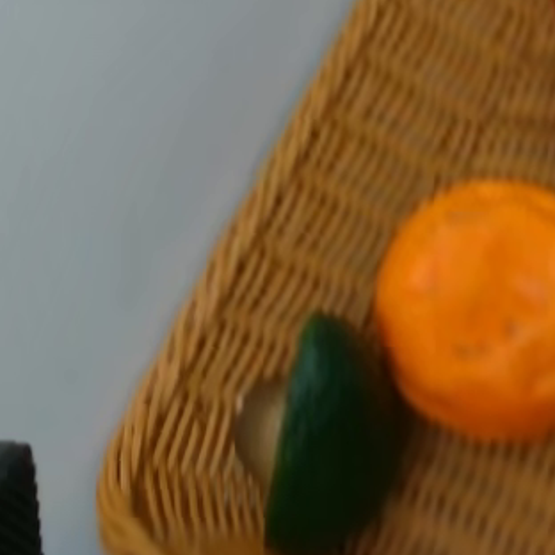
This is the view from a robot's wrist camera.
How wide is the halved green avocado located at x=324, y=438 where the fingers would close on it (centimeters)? 4.8 cm
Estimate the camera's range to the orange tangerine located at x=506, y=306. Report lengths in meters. 0.284 m
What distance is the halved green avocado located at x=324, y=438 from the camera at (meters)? 0.279 m
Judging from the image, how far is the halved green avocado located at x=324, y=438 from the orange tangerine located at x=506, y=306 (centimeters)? 5.8 cm
